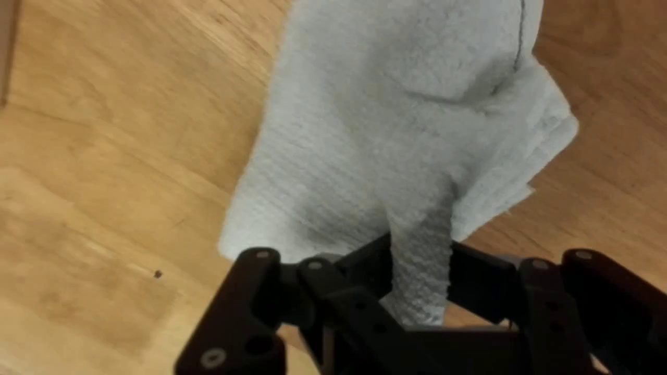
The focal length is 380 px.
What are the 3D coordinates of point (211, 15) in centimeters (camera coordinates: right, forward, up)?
(-6.1, 18.8, 8.6)

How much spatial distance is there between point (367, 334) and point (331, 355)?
0.071 feet

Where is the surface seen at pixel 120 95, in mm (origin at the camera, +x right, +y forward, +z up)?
(-115, 204, 51)

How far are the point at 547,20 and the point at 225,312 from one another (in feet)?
0.630

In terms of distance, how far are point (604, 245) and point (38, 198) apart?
342 millimetres

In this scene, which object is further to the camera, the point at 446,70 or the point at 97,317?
the point at 97,317

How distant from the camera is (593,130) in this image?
204mm

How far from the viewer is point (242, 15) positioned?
0.188 meters

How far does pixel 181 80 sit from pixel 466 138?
147 millimetres

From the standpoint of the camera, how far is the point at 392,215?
15.0cm

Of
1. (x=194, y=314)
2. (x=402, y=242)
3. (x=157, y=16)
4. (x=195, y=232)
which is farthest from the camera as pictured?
(x=194, y=314)

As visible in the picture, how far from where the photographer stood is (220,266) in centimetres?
24.6

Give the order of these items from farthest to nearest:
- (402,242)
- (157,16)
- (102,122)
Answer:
(102,122) → (157,16) → (402,242)

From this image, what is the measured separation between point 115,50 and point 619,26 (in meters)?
0.249

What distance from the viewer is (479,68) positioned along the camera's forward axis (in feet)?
0.486

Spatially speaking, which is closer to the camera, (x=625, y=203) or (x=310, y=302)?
(x=310, y=302)

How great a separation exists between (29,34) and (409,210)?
8.16 inches

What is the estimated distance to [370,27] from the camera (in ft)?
0.500

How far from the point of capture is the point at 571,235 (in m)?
0.230

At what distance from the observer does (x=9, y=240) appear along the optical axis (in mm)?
241

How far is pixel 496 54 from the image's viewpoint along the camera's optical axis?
14.8cm

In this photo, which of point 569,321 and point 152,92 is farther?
point 152,92

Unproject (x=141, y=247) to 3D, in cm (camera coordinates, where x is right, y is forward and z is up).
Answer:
(-12.2, 24.1, -3.7)
